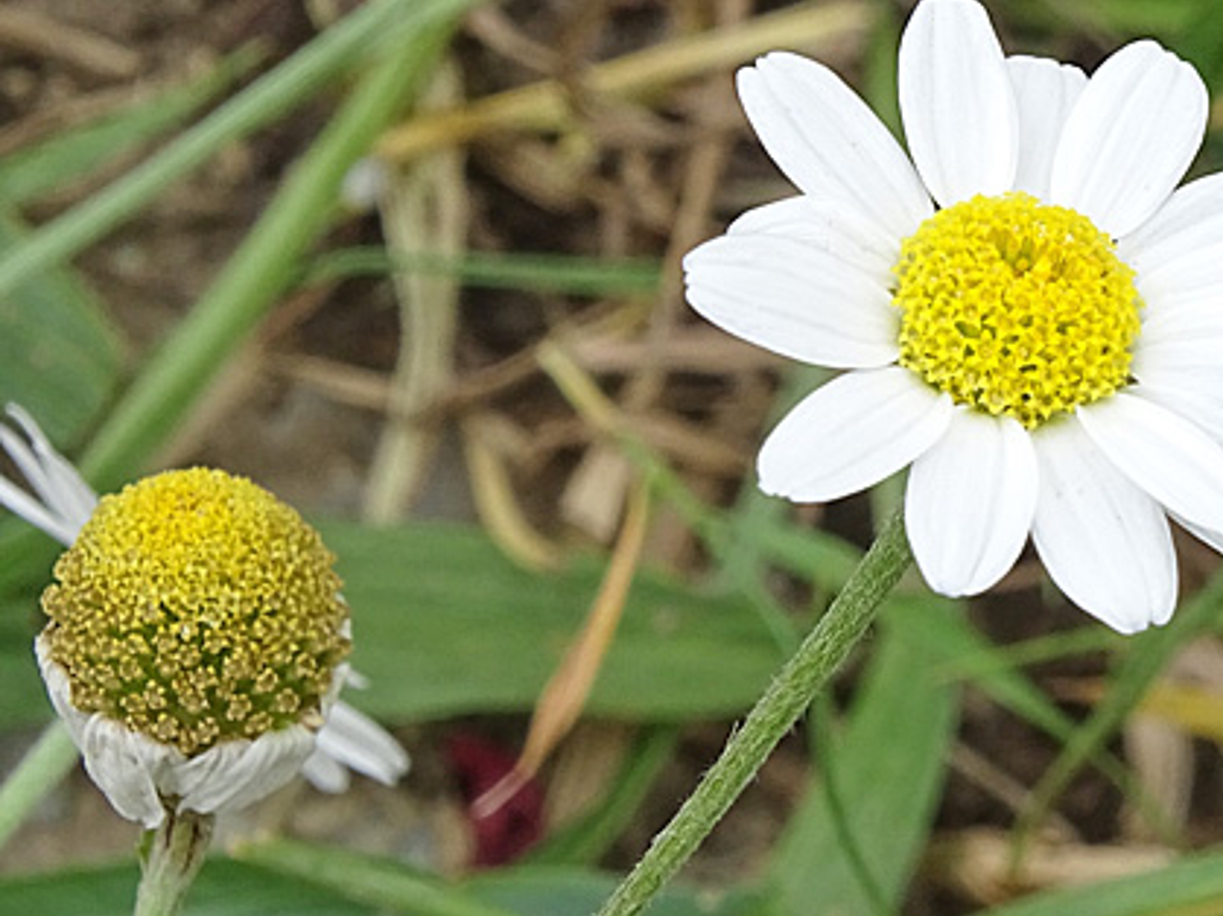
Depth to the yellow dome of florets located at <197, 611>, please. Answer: About 5 in from the camera.
